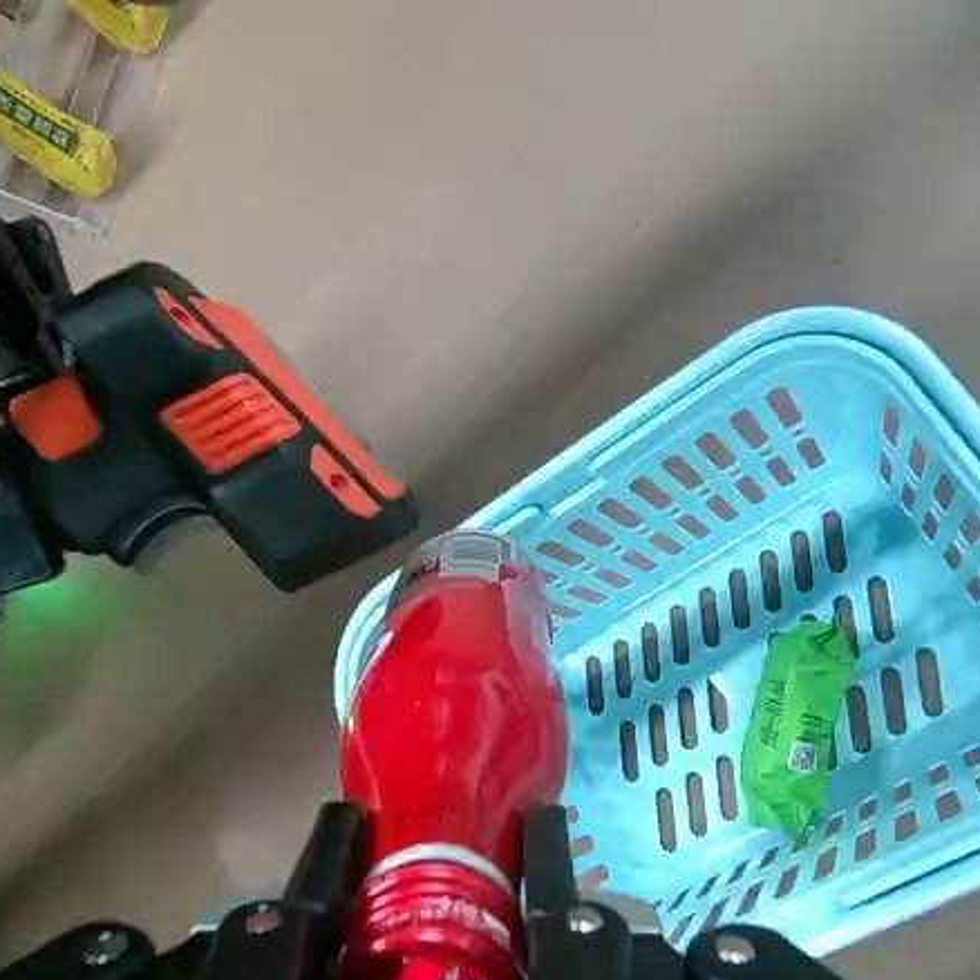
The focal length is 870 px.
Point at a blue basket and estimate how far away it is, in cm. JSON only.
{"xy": [813, 470], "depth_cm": 50.1}
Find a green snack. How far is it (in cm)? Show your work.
Position in the image: (808, 670)
Endpoints: (773, 827), (815, 623)
Apparent size = √((815 − 773)² + (827 − 623)²) = 208 px
True size ≈ 11.8 cm
Depth = focal length × true size / apparent size = 870 × 11.8 / 208 = 49.4 cm
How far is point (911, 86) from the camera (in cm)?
53.5
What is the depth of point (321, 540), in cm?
23.0
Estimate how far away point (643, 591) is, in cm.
55.3
